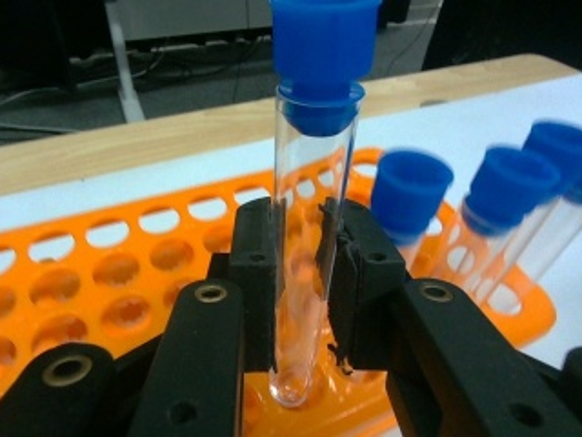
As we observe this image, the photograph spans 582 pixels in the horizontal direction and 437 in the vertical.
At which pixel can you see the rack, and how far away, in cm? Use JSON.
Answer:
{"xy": [59, 308], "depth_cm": 13.6}

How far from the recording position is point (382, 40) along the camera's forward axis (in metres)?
2.285

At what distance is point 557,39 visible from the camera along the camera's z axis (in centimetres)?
102.9

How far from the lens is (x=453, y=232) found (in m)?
0.111

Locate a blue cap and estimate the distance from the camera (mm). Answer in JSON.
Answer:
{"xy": [321, 113], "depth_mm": 55}

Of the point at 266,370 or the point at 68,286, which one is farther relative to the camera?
the point at 68,286

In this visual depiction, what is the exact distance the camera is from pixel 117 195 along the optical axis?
0.819 feet

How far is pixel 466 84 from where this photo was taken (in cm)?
47.2

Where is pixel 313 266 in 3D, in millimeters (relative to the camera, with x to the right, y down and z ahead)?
(4, 9, 74)

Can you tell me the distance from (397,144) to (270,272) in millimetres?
277

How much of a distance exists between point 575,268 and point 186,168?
0.831 feet

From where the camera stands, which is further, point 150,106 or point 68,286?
point 150,106

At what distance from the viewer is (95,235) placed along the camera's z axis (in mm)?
172

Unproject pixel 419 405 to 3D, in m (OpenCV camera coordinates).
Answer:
(0.021, 0.031, 0.068)

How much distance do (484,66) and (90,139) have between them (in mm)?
477

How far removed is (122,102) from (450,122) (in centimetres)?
145.0

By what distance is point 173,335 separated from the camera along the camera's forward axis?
0.059 metres

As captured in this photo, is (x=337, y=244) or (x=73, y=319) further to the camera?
(x=73, y=319)

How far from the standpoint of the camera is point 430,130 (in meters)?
0.349
